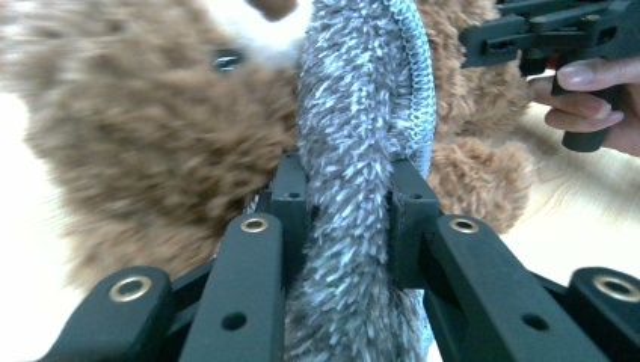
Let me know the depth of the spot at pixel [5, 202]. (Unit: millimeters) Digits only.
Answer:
159
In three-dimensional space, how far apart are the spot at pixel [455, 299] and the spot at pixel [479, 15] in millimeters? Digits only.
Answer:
171
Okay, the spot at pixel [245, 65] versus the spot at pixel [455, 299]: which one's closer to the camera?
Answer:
spot at pixel [455, 299]
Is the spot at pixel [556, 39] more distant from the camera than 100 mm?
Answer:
Yes
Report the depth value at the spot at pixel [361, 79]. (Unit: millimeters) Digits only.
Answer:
96
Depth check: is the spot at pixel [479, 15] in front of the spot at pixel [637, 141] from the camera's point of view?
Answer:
Yes
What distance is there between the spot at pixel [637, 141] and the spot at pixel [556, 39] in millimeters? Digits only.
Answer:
118
